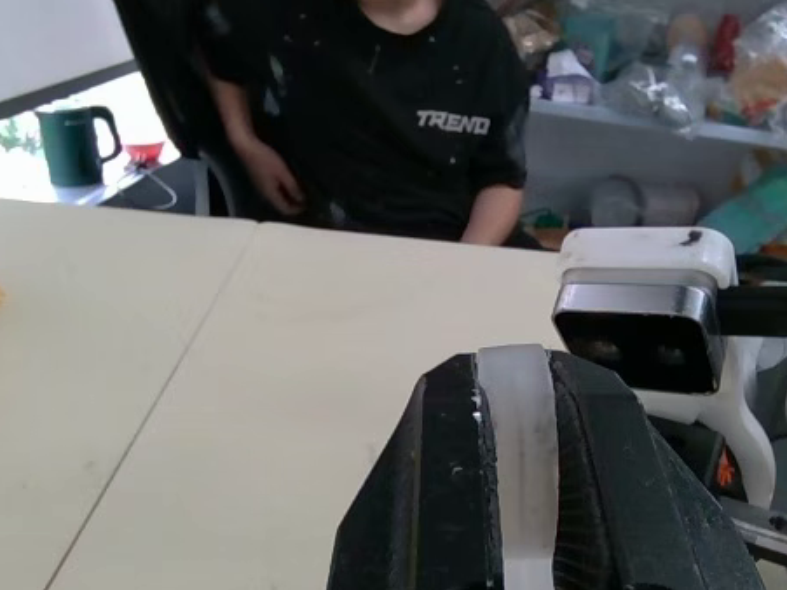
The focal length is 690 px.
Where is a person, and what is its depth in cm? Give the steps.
Pixel: (391, 60)
Edges: (209, 86), (526, 69)
Size in pixels = sqrt((526 - 209)^2 + (86 - 69)^2) = 317 px
True size ≈ 47.9 cm
Distance from the camera = focal length * true size / size in pixels = 690 * 47.9 / 317 = 104.3 cm
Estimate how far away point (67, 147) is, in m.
1.421
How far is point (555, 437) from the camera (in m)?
0.085
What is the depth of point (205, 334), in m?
0.509
